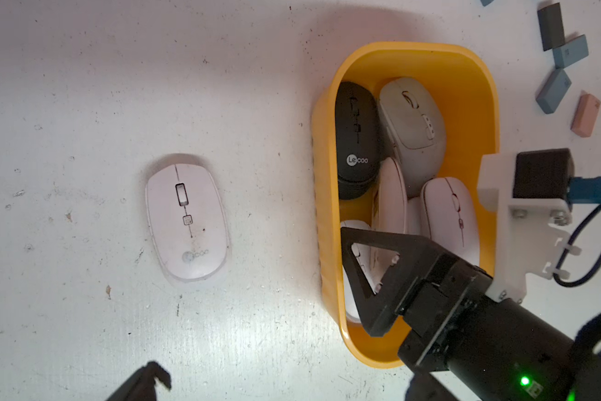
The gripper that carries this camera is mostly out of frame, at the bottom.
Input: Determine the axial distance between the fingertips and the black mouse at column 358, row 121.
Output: about 21.5 centimetres
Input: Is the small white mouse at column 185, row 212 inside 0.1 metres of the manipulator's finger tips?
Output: no
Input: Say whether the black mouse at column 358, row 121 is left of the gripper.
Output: no
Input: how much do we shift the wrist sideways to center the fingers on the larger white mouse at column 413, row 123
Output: right by 12.1 centimetres
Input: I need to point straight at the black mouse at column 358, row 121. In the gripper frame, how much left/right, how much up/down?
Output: right by 6.9 centimetres, up by 3.2 centimetres
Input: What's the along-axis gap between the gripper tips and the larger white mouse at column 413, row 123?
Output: about 22.1 centimetres
